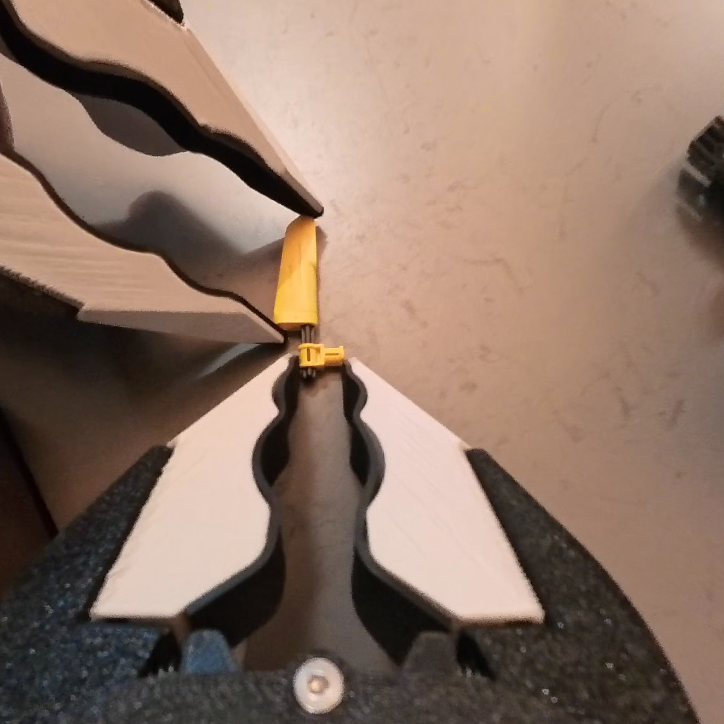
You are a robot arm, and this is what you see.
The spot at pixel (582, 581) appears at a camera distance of 0.068 m.
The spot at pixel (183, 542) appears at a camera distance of 0.069 m.
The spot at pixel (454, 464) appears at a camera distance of 0.091 m.
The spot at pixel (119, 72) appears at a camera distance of 0.112 m.
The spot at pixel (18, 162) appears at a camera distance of 0.100 m.
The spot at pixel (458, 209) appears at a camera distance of 0.179 m.
